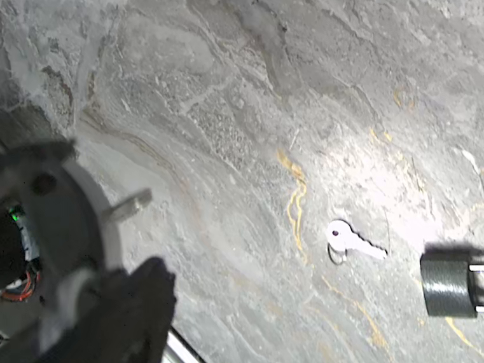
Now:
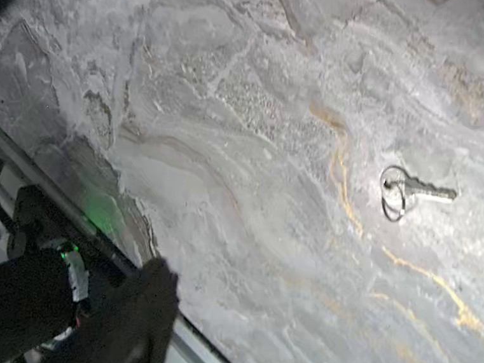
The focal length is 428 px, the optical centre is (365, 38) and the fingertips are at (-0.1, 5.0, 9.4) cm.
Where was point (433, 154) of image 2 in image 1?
[375, 220]
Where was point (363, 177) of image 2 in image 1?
[315, 221]
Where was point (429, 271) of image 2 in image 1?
[356, 301]
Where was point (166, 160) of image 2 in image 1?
[129, 155]
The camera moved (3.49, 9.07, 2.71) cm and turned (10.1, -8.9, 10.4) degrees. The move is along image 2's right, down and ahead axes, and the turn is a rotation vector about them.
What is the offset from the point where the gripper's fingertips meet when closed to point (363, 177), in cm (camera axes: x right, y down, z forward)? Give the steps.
In image 1: (315, 221)
Lens distortion: small
Without the rotation = (315, 221) rotated by (-10.1, 8.9, -10.4) degrees = (424, 319)
Parallax in y = 319 - 177 = 142 px
Pixels from centre = 319 - 38 = 281 px
Depth = (focal length * move down - pixels from centre * move ahead) / parallax = (428 * 9.07 - 281 * 2.71) / 142 = (3881.96 - 761.51) / 142 = 3120.45 / 142 = 22.0 cm
Right of the camera: about -0.1 cm
Down from the camera: about 6.7 cm
Offset = (right, down, depth) - fingertips = (-0.1, 6.7, 22.0) - (-0.1, 5.0, 9.4) = (0.0, 1.7, 12.6) cm
Between the fingers? no
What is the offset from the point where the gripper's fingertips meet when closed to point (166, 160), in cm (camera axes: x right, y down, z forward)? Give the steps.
In image 1: (129, 155)
Lens distortion: small
Without the rotation = (129, 155) rotated by (-10.1, 8.9, -10.4) degrees = (227, 266)
Parallax in y = 266 - 160 = 106 px
Pixels from centre = 266 - 38 = 228 px
Depth = (focal length * move down - pixels from centre * move ahead) / parallax = (428 * 9.07 - 228 * 2.71) / 106 = (3881.96 - 617.88) / 106 = 3264.08 / 106 = 30.8 cm
Right of the camera: about -14.3 cm
Down from the camera: about 8.2 cm
Offset = (right, down, depth) - fingertips = (-14.3, 8.2, 30.8) - (-0.1, 5.0, 9.4) = (-14.2, 3.2, 21.4) cm
Between the fingers? no
